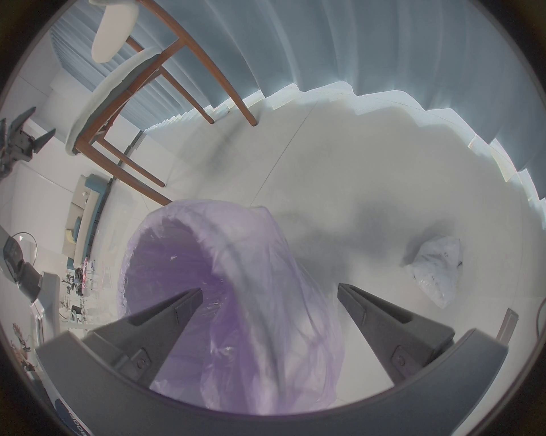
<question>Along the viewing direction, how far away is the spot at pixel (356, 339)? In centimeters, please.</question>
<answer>It's about 20.1 cm away.</answer>
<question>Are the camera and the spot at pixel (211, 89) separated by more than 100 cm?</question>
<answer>No</answer>
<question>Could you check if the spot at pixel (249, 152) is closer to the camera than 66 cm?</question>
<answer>Yes</answer>
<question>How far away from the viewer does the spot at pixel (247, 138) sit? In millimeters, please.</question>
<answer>I'd estimate 503 mm.</answer>
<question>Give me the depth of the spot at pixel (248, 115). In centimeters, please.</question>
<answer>Depth: 47.3 cm.</answer>
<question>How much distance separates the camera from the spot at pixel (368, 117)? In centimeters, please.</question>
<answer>It's roughly 33.4 cm from the lens.</answer>
